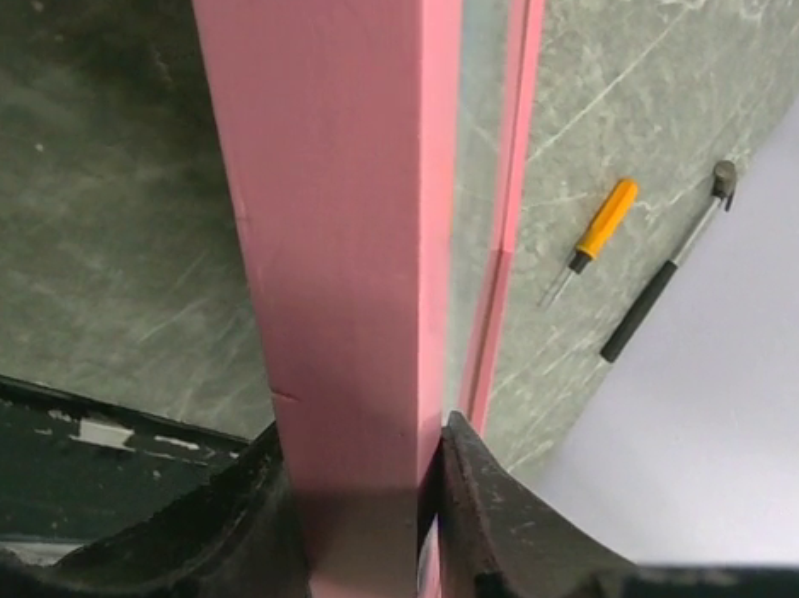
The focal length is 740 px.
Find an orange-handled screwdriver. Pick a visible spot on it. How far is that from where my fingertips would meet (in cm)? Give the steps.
Where the fingertips would meet: pixel (379, 416), depth ~ 14.9 cm
Orange-handled screwdriver: pixel (615, 207), depth ~ 59.8 cm
Forward = object depth - fingertip depth = 59.8 - 14.9 = 44.9 cm
Right of the fingertips ~ 17.4 cm
Down from the fingertips ~ -11.8 cm
Straight-line distance = sqrt(forward**2 + right**2 + down**2) = sqrt(44.9**2 + 17.4**2 + (-11.8)**2) = 49.6 cm
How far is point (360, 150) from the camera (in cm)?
7.1
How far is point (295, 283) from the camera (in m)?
0.084
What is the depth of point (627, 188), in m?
0.600
